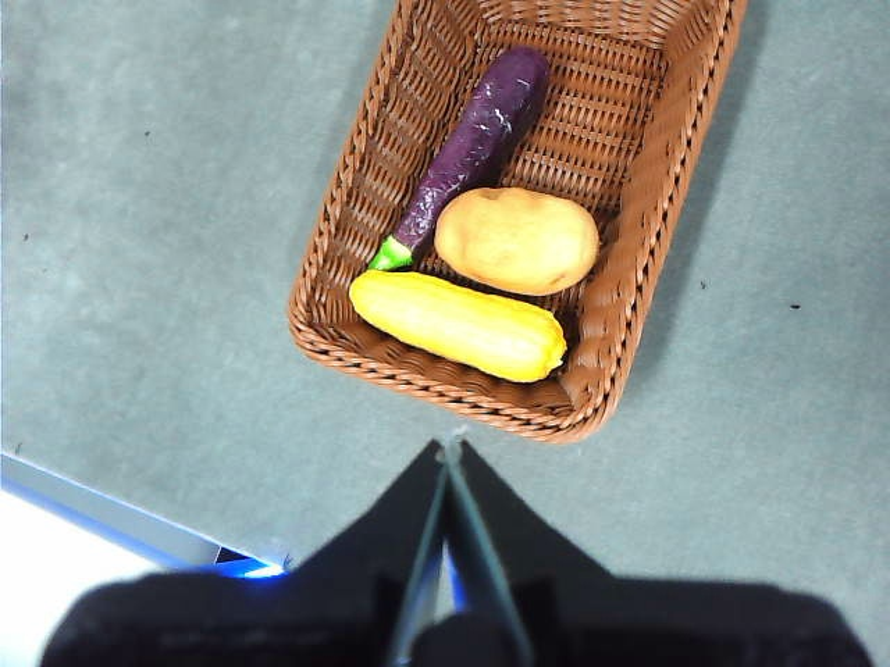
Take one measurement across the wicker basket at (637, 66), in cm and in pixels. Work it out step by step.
Physical size ≈ 19.2 cm
Endpoints: (354, 125), (672, 231)
Apparent size = √((672 − 354)² + (231 − 125)²) = 335 px
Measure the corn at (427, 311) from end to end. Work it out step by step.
Physical size ≈ 13.1 cm
Endpoints: (350, 286), (560, 356)
Apparent size = √((560 − 350)² + (356 − 286)²) = 221 px
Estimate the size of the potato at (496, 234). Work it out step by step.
Physical size ≈ 8.9 cm
Endpoints: (439, 221), (594, 258)
Apparent size = √((594 − 439)² + (258 − 221)²) = 159 px
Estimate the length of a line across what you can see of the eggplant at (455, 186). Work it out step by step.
Physical size ≈ 14.8 cm
Endpoints: (408, 265), (536, 51)
Apparent size = √((536 − 408)² + (265 − 51)²) = 249 px
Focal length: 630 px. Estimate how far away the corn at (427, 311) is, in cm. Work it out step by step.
Distance from the camera = focal length × physical size ÷ apparent size = 630 × 13.1 ÷ 221 = 37.3 cm
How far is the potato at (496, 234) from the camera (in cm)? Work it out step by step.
Distance from the camera = focal length × physical size ÷ apparent size = 630 × 8.9 ÷ 159 = 35.3 cm
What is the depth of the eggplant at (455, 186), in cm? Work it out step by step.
Distance from the camera = focal length × physical size ÷ apparent size = 630 × 14.8 ÷ 249 = 37.4 cm
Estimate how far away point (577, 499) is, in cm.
38.3
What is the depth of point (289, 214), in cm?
43.8
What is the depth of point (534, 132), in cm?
41.0
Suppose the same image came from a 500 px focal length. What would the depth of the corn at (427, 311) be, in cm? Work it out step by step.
Distance from the camera = focal length × physical size ÷ apparent size = 500 × 13.1 ÷ 221 = 29.6 cm
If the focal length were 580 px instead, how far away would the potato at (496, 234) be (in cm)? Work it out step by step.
Distance from the camera = focal length × physical size ÷ apparent size = 580 × 8.9 ÷ 159 = 32.5 cm
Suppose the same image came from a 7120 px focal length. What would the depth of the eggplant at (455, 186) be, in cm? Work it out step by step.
Distance from the camera = focal length × physical size ÷ apparent size = 7120 × 14.8 ÷ 249 = 423.2 cm
